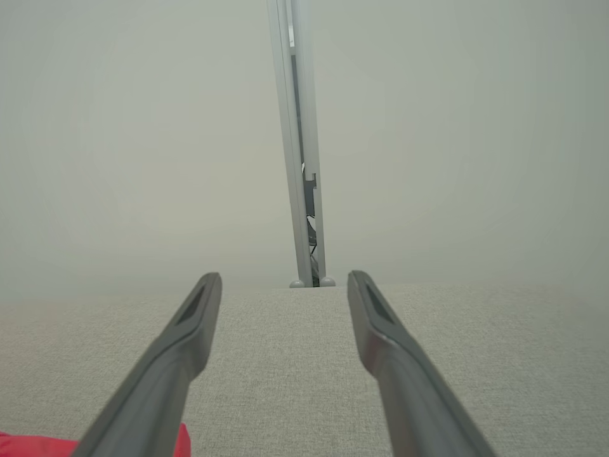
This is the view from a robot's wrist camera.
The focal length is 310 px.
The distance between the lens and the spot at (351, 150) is 0.69 m.
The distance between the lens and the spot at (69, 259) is 0.77 m.
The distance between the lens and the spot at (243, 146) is 0.69 m.
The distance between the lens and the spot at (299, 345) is 0.33 m.
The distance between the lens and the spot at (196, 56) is 0.64 m.
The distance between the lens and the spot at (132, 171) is 0.71 m.
